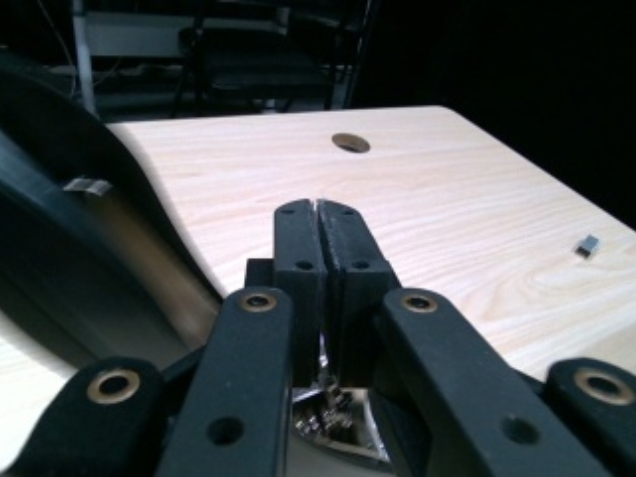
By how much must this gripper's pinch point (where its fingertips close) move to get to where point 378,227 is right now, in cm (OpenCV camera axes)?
(5.6, -1.3, 31.0)

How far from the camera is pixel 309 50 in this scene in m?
1.470

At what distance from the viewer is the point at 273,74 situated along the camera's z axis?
4.125 feet

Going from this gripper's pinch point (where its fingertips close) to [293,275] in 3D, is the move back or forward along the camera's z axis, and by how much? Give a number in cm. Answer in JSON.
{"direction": "back", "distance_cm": 3.0}

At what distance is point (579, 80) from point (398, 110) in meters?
0.768

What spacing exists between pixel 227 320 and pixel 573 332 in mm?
384

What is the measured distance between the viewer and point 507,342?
34.6 centimetres

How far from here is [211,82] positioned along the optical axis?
1.174 metres

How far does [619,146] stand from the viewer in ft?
3.649

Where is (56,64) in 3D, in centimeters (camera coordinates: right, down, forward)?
(-106.6, -71.0, 167.0)

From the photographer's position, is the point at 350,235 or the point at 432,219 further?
the point at 432,219

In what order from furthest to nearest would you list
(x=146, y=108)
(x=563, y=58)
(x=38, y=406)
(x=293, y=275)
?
(x=146, y=108) > (x=563, y=58) > (x=38, y=406) > (x=293, y=275)

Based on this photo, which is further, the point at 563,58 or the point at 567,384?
the point at 563,58

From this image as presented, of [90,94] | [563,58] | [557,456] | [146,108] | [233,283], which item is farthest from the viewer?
[146,108]

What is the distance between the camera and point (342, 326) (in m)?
0.086

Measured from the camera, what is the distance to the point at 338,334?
86 mm

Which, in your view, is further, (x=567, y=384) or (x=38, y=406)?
(x=38, y=406)

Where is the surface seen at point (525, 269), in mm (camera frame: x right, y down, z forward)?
(196, 29, 426)

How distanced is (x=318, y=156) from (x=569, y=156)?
0.988m

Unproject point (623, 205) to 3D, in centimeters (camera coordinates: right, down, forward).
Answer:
(75.2, -8.1, 112.5)

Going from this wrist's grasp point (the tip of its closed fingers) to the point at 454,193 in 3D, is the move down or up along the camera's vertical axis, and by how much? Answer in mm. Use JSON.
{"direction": "up", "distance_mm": 53}

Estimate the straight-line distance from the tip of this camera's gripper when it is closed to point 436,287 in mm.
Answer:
283

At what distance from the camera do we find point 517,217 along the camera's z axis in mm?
499

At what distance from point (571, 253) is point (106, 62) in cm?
191.6

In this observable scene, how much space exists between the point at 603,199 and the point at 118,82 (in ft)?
6.227

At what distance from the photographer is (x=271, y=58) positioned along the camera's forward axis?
4.308 ft

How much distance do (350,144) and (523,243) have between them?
226 millimetres
